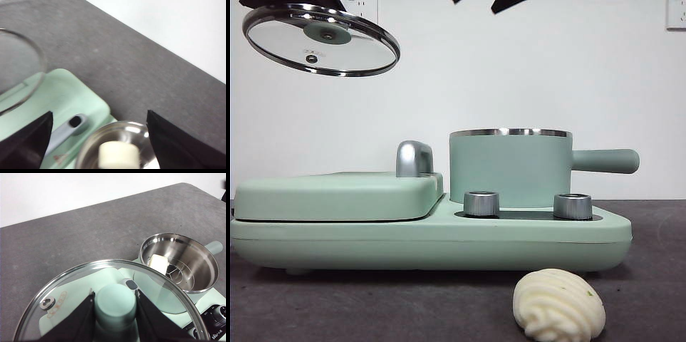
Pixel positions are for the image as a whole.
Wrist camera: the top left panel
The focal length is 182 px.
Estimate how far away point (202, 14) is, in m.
0.516
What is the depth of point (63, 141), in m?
0.272
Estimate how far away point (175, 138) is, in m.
0.084
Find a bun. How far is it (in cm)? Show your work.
Position in the image: (118, 155)
Opposite edges: (98, 155), (139, 155)
Apparent size = 139 − 98 = 41 px
Physical size ≈ 6.2 cm
Distance = focal length × physical size ÷ apparent size = 182 × 6.2 ÷ 41 = 27.5 cm
